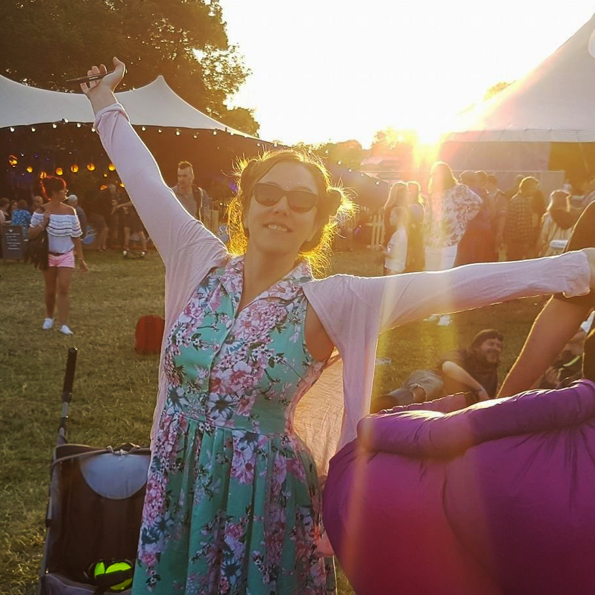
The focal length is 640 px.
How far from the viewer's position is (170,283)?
2273mm

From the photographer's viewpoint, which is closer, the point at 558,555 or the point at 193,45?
the point at 558,555

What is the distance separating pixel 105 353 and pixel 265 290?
5.83 meters

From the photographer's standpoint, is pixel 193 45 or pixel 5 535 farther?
pixel 193 45

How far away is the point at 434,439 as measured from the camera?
4.22 feet

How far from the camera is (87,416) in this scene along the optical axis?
547 centimetres

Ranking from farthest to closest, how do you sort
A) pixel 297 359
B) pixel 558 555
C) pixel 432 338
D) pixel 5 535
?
pixel 432 338 > pixel 5 535 > pixel 297 359 > pixel 558 555

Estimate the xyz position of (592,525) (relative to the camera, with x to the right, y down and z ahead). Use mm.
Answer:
(492, 382, 1076)

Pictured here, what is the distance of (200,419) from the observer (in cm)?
203

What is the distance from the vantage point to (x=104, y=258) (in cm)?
1592

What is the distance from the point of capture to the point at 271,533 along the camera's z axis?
6.72 ft

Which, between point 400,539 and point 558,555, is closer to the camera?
point 558,555

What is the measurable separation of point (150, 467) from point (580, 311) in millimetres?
1472

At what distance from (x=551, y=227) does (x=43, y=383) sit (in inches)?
331

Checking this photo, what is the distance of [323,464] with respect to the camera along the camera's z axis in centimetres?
225

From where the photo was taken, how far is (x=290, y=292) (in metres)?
2.08

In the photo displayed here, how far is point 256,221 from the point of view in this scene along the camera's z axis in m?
2.16

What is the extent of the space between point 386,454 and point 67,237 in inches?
288

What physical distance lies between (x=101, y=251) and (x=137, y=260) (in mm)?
2023

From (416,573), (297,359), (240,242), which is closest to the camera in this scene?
(416,573)

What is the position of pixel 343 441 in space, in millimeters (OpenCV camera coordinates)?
(146, 453, 2027)

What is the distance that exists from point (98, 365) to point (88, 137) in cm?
1724

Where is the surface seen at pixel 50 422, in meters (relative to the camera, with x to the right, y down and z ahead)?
(-2.04, 1.03, 5.32)
